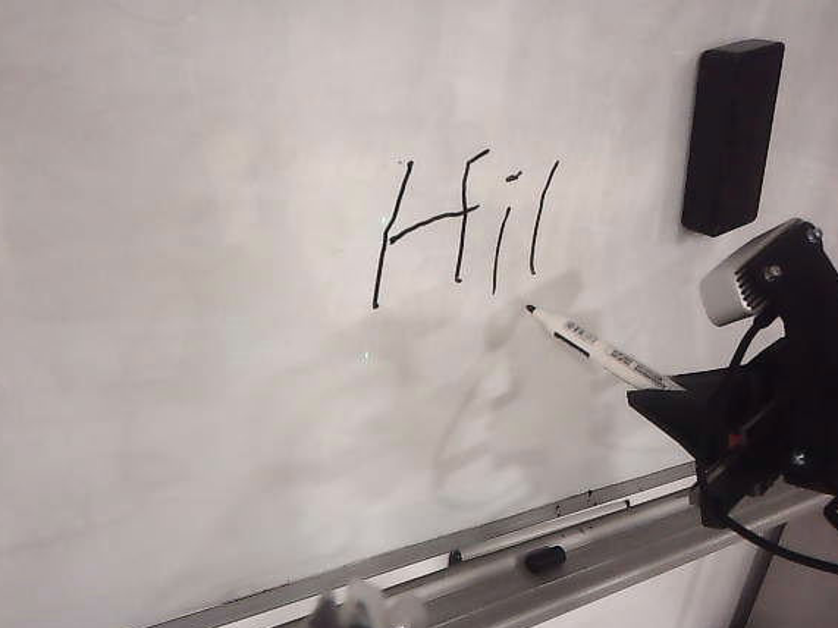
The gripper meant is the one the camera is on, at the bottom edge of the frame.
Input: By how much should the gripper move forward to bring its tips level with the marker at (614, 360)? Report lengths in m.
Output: 0.236 m
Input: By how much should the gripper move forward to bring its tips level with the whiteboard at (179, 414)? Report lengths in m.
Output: 0.153 m
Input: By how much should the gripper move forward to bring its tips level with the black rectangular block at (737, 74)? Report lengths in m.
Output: 0.309 m
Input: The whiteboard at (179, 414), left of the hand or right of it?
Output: left
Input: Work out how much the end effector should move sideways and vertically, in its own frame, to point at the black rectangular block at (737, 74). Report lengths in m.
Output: 0.217 m to the right; 0.142 m up
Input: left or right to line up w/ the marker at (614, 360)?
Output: right
